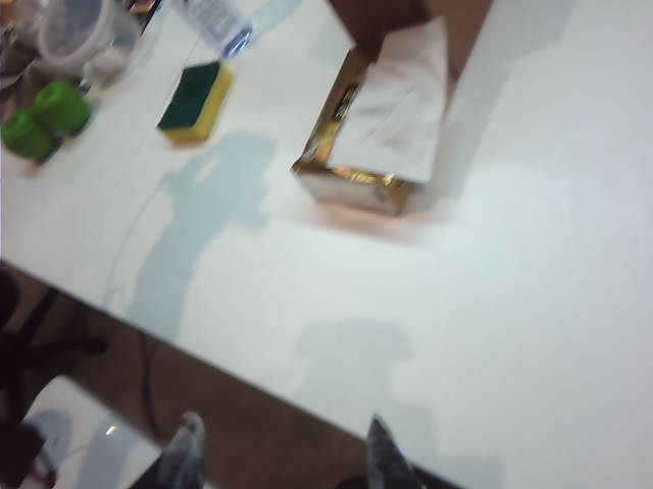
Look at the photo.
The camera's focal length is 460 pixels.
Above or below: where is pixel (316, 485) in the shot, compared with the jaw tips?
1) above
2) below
2) below
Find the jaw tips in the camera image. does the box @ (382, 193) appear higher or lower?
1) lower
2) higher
2) higher
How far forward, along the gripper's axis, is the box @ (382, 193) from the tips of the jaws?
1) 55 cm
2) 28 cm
2) 28 cm
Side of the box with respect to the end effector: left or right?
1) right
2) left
1) right
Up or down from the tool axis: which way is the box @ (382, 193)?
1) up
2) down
2) down
